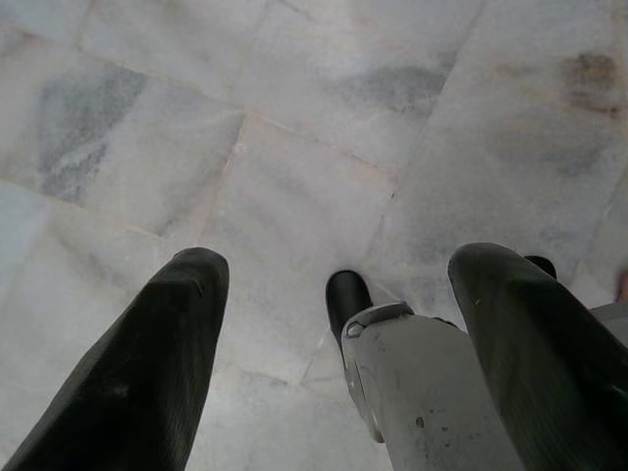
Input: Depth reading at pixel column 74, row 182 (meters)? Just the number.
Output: 0.660
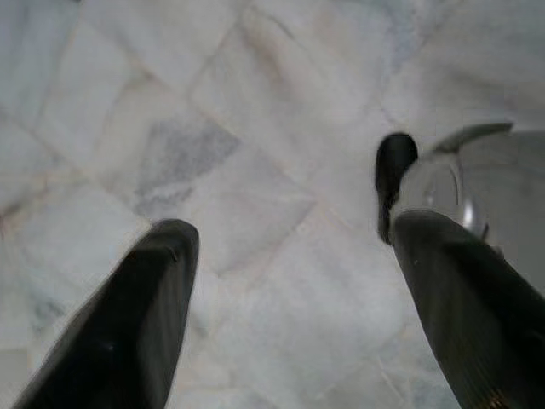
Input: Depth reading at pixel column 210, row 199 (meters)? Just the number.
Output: 0.662
